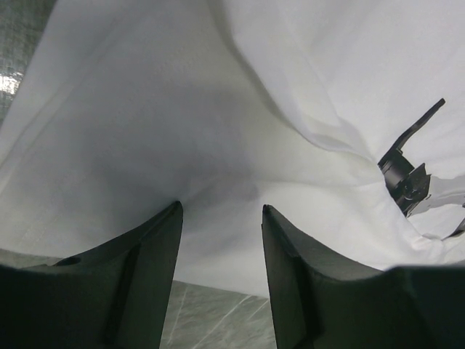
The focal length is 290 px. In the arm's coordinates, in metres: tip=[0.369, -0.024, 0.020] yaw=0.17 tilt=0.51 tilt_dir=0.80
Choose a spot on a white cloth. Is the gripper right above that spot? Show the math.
White cloth: at (227, 107)
Where the gripper would land: (212, 197)
Gap right in the picture ~ 0.009 m
Gap up in the picture ~ 0.051 m
Picture right, in the arm's axes = (cos(yaw), sin(yaw)) = (cos(0.17), sin(0.17)) = (0.986, 0.169)
Picture up, in the arm's axes = (-sin(yaw), cos(yaw)) = (-0.169, 0.986)
Move = gap right * picture right + gap up * picture up = 0.009 * (0.986, 0.169) + 0.051 * (-0.169, 0.986) = (0.000, 0.052) m
Target = tip + move = (0.369, -0.024) + (0.000, 0.052) = (0.369, 0.028) m
Length of the move = sqrt(0.000**2 + 0.052**2) = 0.052 m
Lined up (within 0.02 m)? 0.052 >= 0.02, so no
